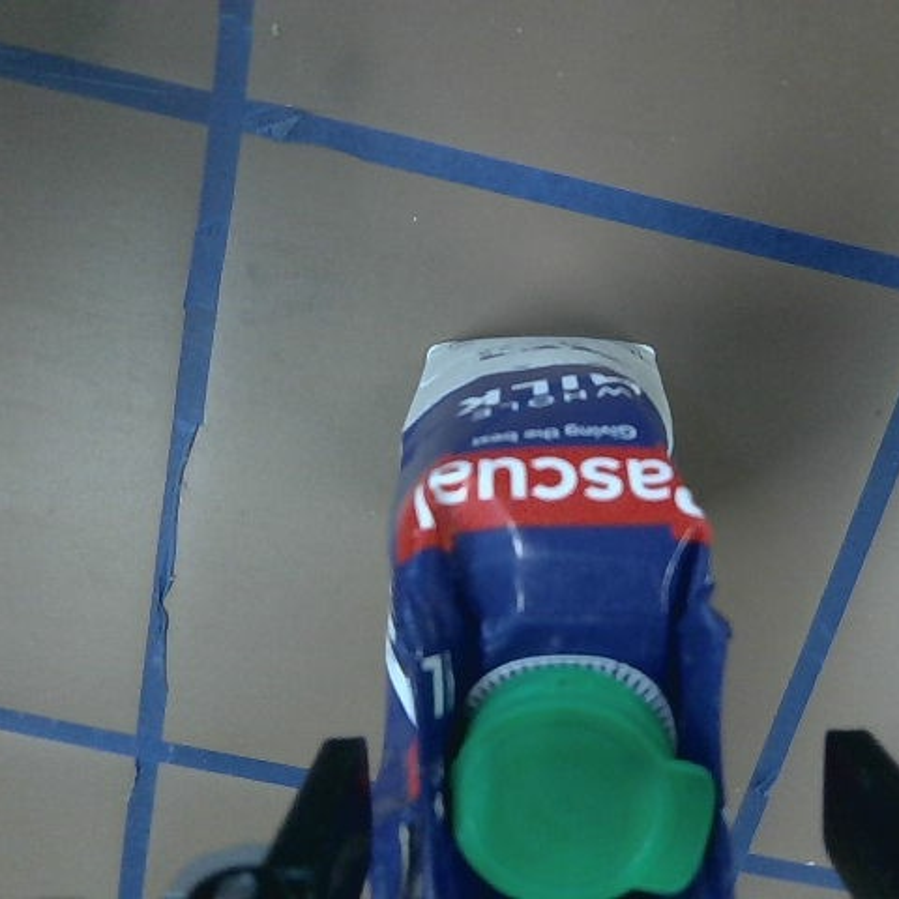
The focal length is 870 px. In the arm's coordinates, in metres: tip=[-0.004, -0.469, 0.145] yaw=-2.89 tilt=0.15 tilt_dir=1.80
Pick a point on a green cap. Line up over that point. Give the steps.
Green cap: pixel (575, 800)
Spot straight below the gripper: (563, 505)
Error right in the image ≈ -0.005 m
Error up in the image ≈ 0.024 m (measured parallel to the ground, though from here the point appears below the landing spot)
Image right, in the arm's axes = (cos(yaw), sin(yaw)) = (cos(-2.89), sin(-2.89)) = (-0.969, -0.249)
Image up, in the arm's axes = (-sin(yaw), cos(yaw)) = (0.249, -0.969)
Move = error right × image right + error up × image up = -0.005 × (-0.969, -0.249) + 0.024 × (0.249, -0.969) = (0.011, -0.022) m
Target = tip + move = (-0.004, -0.469) + (0.011, -0.022) = (0.007, -0.491) m
Length of the move = √(0.011² + (-0.022)²) = 0.025 m
Lined up before moving (within 0.02 m)? 0.025 ≥ 0.02, so no
